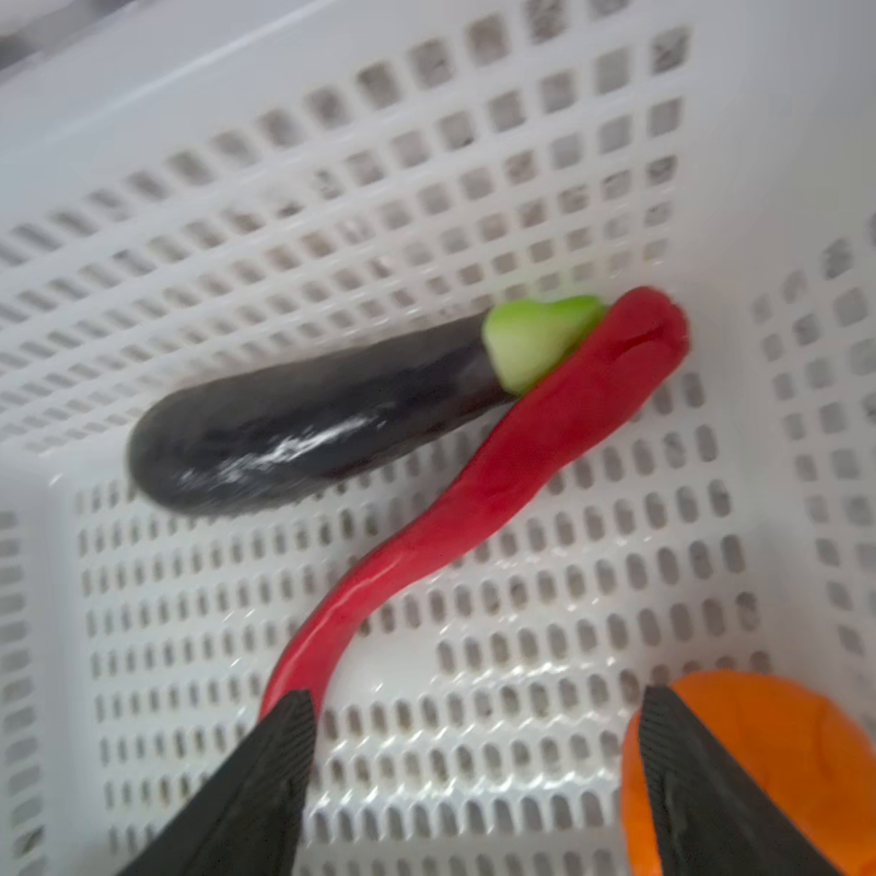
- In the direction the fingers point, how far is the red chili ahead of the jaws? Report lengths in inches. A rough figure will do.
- 3 in
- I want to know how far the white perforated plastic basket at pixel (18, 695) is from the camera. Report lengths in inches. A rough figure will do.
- 8 in
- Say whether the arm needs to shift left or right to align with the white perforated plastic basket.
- left
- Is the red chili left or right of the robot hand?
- right
